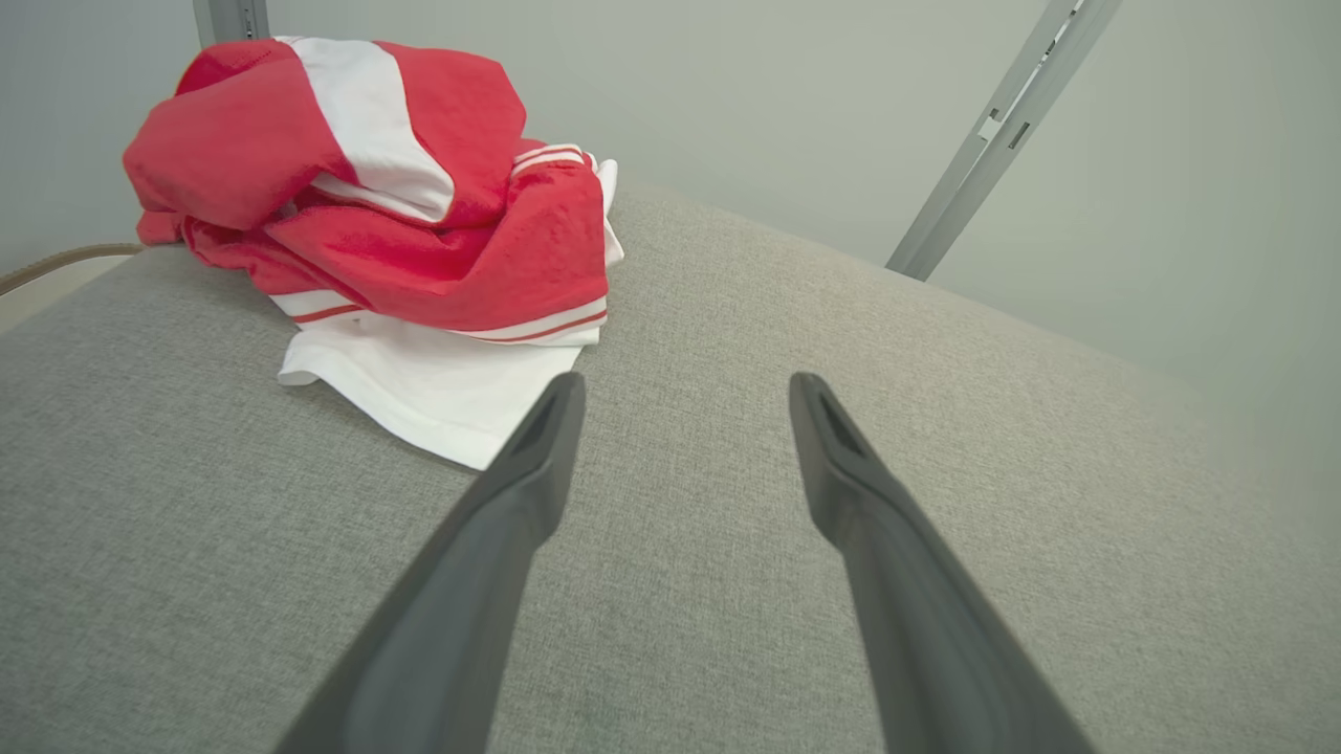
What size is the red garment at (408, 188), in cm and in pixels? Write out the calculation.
Actual size: about 19.4 cm
Edges: (123, 163), (601, 206)
Size in the image = sqrt((601 - 123)^2 + (206 - 163)^2) = 480 px
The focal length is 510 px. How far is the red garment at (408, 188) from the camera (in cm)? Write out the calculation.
Depth = focal length * actual size / size in the image = 510 * 19.4 / 480 = 20.6 cm
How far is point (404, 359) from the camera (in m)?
0.22
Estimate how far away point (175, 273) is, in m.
0.24
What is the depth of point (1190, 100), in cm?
61.4
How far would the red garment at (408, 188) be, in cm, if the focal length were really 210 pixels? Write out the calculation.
Depth = focal length * actual size / size in the image = 210 * 19.4 / 480 = 8.5 cm
